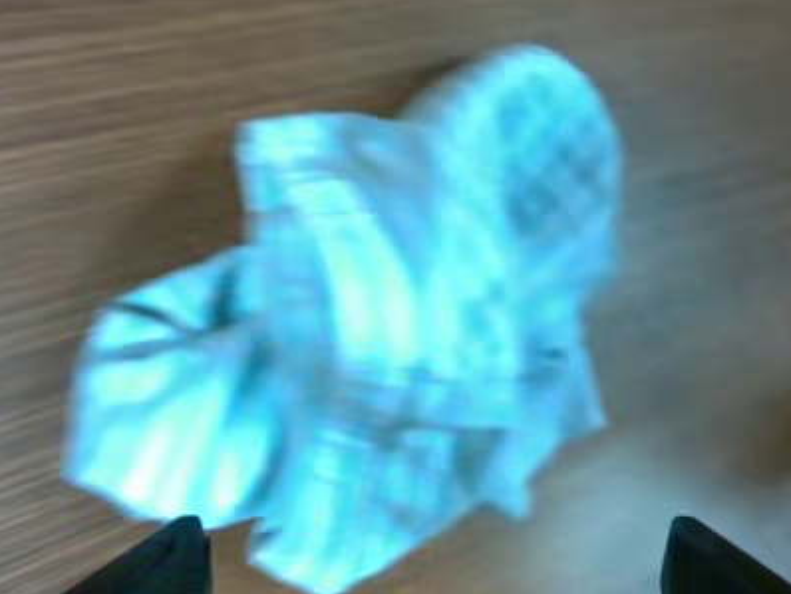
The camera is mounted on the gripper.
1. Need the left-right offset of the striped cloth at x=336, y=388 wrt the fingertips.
1 in left
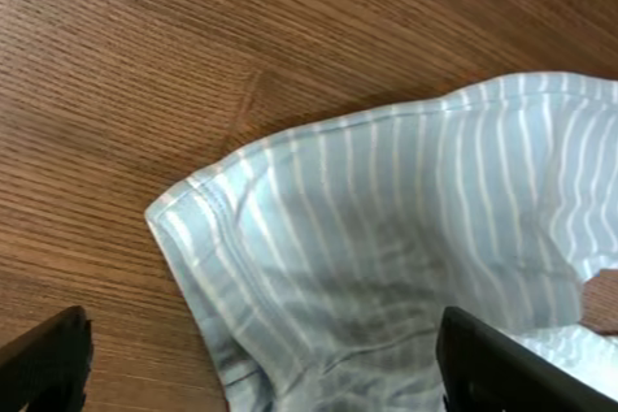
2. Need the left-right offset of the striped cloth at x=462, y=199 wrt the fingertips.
3 in right
